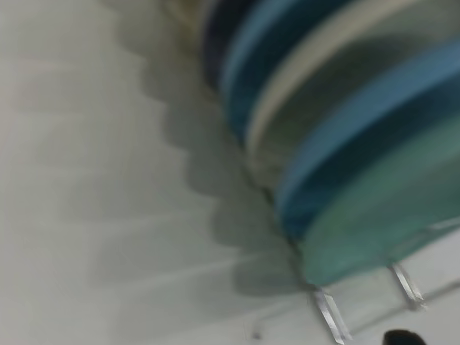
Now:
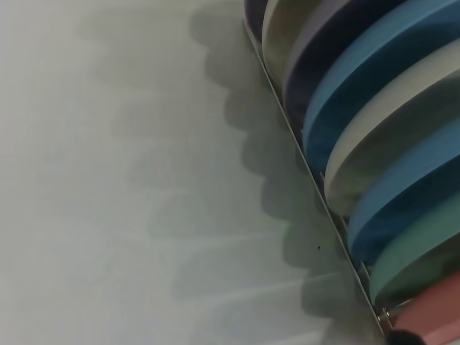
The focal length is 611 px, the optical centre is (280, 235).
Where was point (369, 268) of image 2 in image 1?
[301, 244]
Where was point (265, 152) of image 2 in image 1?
[189, 124]
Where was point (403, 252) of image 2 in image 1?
[330, 225]
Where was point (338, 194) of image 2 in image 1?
[263, 166]
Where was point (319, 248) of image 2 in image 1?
[253, 224]
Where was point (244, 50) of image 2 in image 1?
[161, 14]
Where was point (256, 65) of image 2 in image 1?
[175, 30]
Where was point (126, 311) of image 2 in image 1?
[35, 308]
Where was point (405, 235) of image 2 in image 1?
[332, 207]
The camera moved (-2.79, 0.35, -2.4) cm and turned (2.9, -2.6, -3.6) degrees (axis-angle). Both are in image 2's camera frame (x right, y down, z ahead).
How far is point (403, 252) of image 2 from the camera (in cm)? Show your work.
Match in image 1: (330, 225)
Lens distortion: small
With the camera's turn undone = (330, 225) rotated by (-2.9, 2.6, 3.6) degrees = (358, 260)
Shift in x = 358 - 403 = -45 px
Pixels from centre = 358 - 280 = 78 px
Depth = (focal length * move right - pixels from centre * move ahead) / shift = (611 * (-2.79) - 78 * (-2.4)) / (-45) = (-1704.69 - (-187.2)) / (-45) = -1517.49 / (-45) = 33.7 cm
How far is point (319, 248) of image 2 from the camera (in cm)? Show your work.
Match in image 1: (253, 224)
Lens distortion: small
With the camera's turn undone = (253, 224) rotated by (-2.9, 2.6, 3.6) degrees = (280, 254)
Shift in x = 280 - 319 = -39 px
Pixels from centre = 280 - 280 = 0 px
Depth = (focal length * move right - pixels from centre * move ahead) / shift = (611 * (-2.79) - 0 * (-2.4)) / (-39) = (-1704.69 - 0) / (-39) = -1704.69 / (-39) = 43.7 cm
